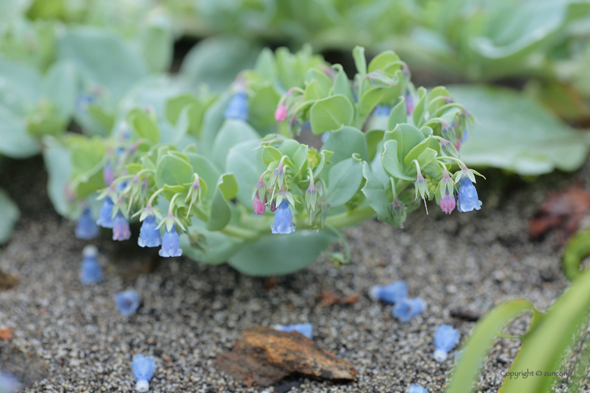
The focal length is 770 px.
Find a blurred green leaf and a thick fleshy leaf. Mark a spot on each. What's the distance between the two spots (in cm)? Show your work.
Blurred green leaf: pixel (102, 59), depth ≈ 35.5 cm
Thick fleshy leaf: pixel (281, 253), depth ≈ 27.9 cm
Difference across the image ≈ 11.8 cm
Depth difference = 35.5 − 27.9 = 7.6 cm
Distance = √(difference across the image² + depth difference²) = √(11.8² + 7.6²) = 14.0 cm
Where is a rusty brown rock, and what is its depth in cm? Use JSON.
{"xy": [280, 358], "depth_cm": 25.6}
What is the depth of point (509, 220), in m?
0.339
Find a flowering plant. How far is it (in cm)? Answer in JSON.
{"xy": [270, 162], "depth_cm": 23.6}
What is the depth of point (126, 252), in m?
0.319
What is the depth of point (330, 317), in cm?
28.6
